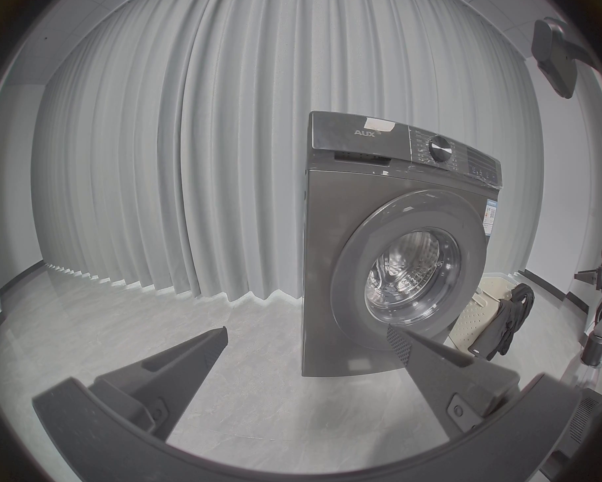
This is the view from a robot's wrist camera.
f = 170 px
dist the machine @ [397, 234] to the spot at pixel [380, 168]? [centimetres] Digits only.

14.7

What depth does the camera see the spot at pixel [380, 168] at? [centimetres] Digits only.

32.0

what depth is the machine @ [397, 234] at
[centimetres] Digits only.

34.6

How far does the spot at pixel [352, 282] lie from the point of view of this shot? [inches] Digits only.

14.8

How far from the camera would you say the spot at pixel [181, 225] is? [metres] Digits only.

0.827

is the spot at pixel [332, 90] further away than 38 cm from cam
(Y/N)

Y

